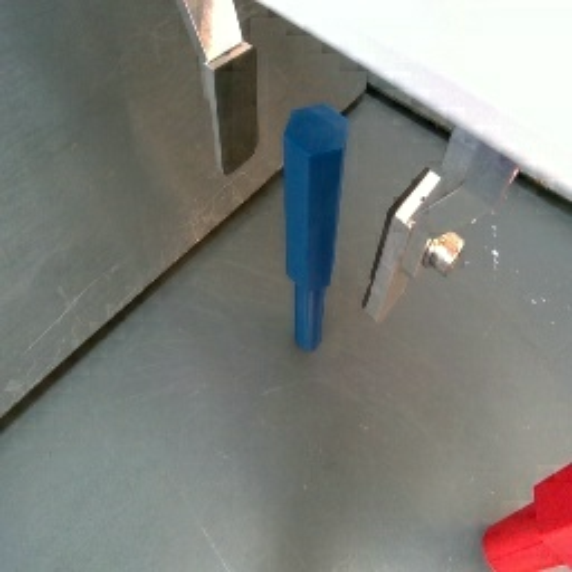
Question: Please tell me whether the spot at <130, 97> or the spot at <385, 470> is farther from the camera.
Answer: My answer is the spot at <130, 97>.

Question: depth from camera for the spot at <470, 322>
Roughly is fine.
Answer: The camera is 8in from the spot at <470, 322>.

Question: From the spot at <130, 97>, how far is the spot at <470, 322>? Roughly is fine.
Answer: They're about 8in apart.

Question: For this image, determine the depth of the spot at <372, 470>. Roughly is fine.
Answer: It's about 6in away.

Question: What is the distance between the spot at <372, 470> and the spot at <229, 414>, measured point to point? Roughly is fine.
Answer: The distance is about 3in.

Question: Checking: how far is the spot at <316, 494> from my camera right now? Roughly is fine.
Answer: Approximately 6in.

